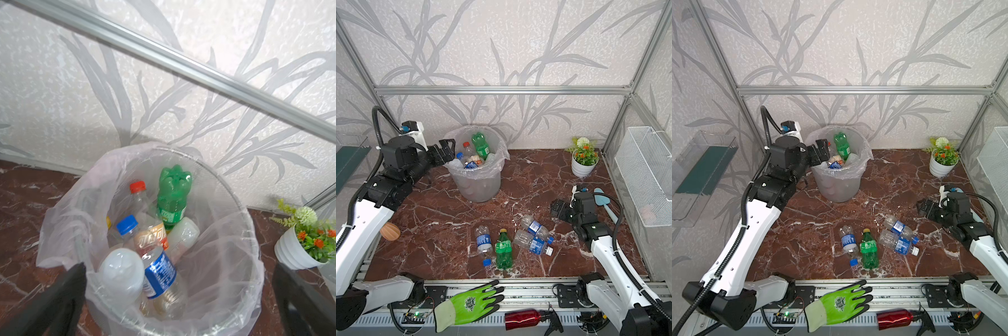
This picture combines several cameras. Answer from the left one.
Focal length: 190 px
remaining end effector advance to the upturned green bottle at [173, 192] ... 9 in
